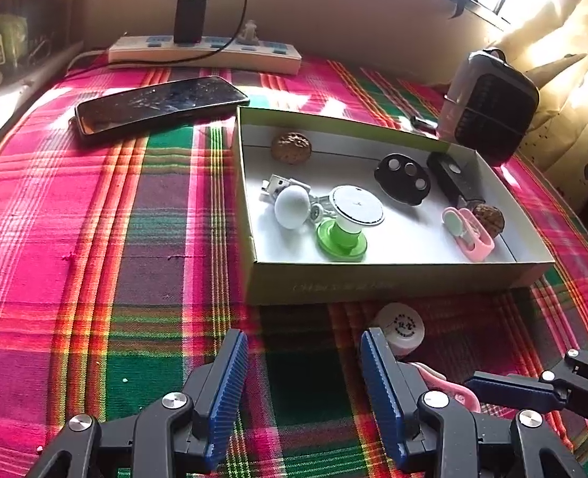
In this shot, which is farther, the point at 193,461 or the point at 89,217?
the point at 89,217

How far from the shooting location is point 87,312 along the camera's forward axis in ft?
0.452

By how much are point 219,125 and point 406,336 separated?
0.227 metres

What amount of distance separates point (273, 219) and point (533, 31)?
669 millimetres

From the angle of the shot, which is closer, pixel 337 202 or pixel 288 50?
pixel 337 202

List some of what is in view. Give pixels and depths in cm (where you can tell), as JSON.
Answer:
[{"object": "small heater", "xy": [494, 105], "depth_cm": 30.4}, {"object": "phone", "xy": [160, 101], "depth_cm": 26.3}, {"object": "white cap", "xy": [399, 329], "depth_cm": 15.2}, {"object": "power strip", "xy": [257, 57], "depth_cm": 37.6}, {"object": "pink clip", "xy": [449, 384]}]

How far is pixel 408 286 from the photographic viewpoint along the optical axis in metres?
0.174

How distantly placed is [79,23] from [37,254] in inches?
19.90

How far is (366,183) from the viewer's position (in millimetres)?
258

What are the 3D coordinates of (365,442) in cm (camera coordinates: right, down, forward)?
(3.3, 9.4, 12.8)

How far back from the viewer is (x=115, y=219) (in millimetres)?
180

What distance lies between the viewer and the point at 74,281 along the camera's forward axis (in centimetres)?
14.6

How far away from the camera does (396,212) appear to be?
0.243m

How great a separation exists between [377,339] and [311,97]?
0.323m

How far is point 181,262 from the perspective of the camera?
0.564 ft

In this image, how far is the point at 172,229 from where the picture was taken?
0.186 meters

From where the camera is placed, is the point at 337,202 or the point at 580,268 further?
the point at 580,268

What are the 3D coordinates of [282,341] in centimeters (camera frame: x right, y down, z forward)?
(-0.6, 5.0, 15.5)
